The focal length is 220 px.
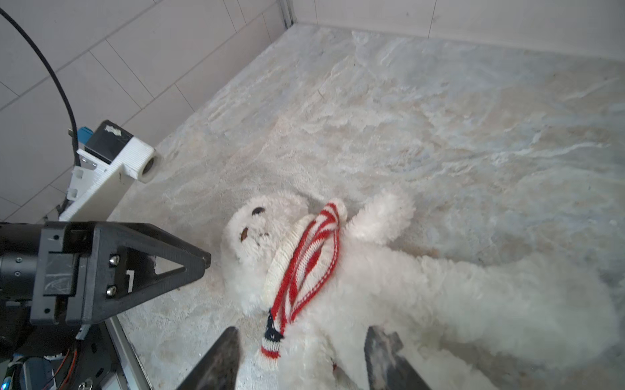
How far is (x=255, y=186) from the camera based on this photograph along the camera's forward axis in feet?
1.234

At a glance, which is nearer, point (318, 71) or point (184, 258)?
point (184, 258)

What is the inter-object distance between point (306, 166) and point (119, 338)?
352 mm

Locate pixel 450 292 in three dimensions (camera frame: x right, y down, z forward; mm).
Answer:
(103, 69, 172)

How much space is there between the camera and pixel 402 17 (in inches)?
20.76

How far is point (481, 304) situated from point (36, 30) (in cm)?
70.4

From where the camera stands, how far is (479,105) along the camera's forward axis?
371 mm

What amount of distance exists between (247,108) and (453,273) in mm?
472

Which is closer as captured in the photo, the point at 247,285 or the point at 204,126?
the point at 247,285

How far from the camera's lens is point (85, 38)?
41.5 cm

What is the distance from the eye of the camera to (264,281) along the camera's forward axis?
19.5cm

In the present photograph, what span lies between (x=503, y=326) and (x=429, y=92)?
0.356 m

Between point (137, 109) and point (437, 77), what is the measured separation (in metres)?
0.631

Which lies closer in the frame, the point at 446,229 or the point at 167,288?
the point at 167,288

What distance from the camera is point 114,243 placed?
0.154m

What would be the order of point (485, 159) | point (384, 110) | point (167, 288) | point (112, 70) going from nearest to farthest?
point (167, 288)
point (485, 159)
point (384, 110)
point (112, 70)

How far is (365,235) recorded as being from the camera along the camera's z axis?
21.0 cm

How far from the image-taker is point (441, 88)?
40.8 cm

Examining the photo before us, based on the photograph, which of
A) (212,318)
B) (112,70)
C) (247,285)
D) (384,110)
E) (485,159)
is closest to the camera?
(247,285)

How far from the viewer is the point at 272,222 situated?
0.211 m

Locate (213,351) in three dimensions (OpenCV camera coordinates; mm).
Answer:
(-35, 51, 73)

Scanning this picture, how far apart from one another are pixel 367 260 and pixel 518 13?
0.495 metres

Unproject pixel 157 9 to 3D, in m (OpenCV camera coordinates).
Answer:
(-0.329, -0.365, 0.481)
